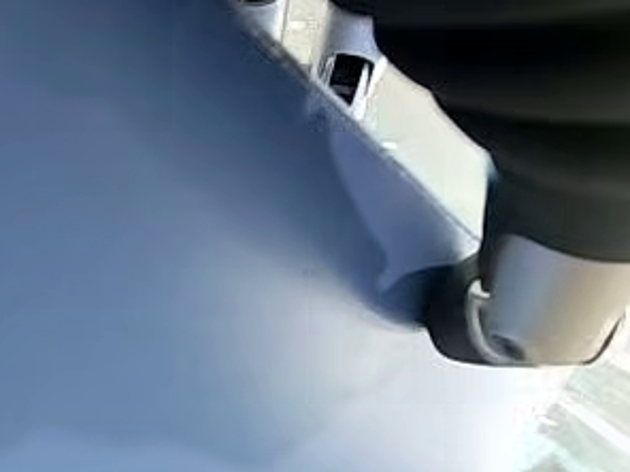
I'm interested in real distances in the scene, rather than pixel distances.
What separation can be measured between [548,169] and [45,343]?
5.9 centimetres

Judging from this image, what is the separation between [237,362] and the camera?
3.85 inches

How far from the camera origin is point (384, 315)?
120mm

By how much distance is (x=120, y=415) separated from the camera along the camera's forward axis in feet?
0.28

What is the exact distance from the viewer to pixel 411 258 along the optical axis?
121 mm

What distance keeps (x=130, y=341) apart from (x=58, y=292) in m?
0.01

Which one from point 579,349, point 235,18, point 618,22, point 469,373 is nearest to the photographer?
point 618,22

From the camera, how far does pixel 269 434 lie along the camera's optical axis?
10.7 centimetres

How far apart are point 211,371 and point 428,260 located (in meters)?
0.05

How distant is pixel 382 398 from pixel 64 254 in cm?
7.3

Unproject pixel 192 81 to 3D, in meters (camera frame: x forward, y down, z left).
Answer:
(0.080, -0.018, 0.015)

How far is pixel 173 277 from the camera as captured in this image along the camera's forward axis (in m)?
0.09

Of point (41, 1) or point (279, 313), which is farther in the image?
point (279, 313)

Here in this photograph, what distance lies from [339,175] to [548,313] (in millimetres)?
34

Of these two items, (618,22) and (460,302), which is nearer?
(618,22)

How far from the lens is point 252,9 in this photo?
119mm

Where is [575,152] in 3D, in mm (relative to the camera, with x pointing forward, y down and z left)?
(73, -8, -25)

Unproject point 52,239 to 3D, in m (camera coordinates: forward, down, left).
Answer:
(0.072, 0.000, 0.030)

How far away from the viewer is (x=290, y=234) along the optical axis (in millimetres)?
98

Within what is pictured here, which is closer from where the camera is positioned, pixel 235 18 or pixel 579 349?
pixel 235 18

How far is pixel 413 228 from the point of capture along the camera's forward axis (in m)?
0.12

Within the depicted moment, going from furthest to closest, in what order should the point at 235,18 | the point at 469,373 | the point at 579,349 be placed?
the point at 469,373, the point at 579,349, the point at 235,18
